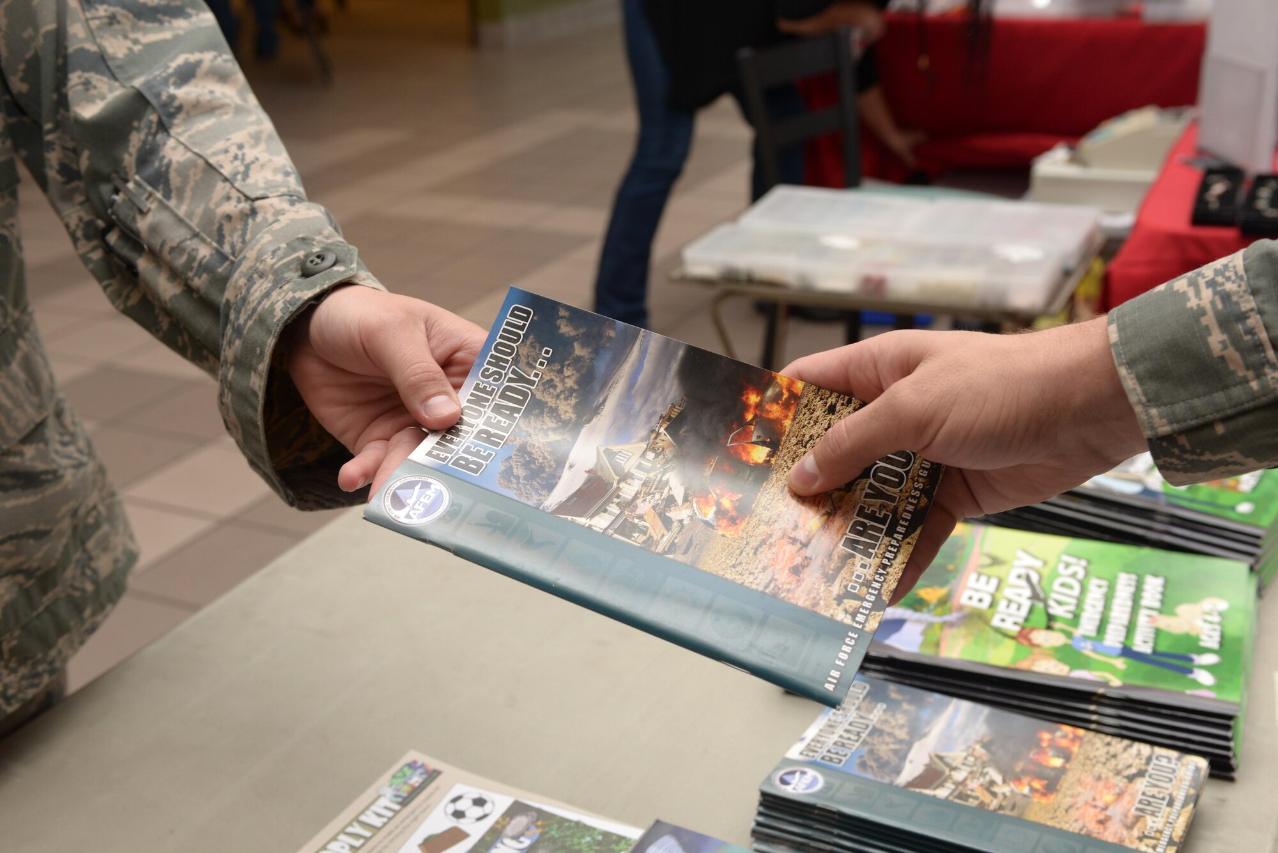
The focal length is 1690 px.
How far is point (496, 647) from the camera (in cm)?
95.9
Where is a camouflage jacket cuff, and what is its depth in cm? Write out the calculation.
Pixel: (264, 374)
Opposite edges: (282, 244), (285, 499)
Size in pixels = sqrt((285 - 282)^2 + (499 - 244)^2) = 255 px
Real size ≈ 13.1 cm
Depth = focal length * real size / size in pixels = 1690 * 13.1 / 255 = 86.8 cm
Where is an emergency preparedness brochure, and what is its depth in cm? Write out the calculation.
Pixel: (662, 493)
Opposite edges: (462, 416), (892, 585)
Size in pixels = sqrt((892 - 462)^2 + (585 - 416)^2) = 462 px
Real size ≈ 22.1 cm
Depth = focal length * real size / size in pixels = 1690 * 22.1 / 462 = 80.8 cm
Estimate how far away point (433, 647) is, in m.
0.961
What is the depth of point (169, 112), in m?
0.892
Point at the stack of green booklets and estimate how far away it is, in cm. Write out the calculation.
Pixel: (1081, 636)
Opposite edges: (885, 609), (1250, 663)
Size in pixels = sqrt((1250 - 885)^2 + (663 - 609)^2) = 369 px
Real size ≈ 19.8 cm
Depth = focal length * real size / size in pixels = 1690 * 19.8 / 369 = 90.7 cm
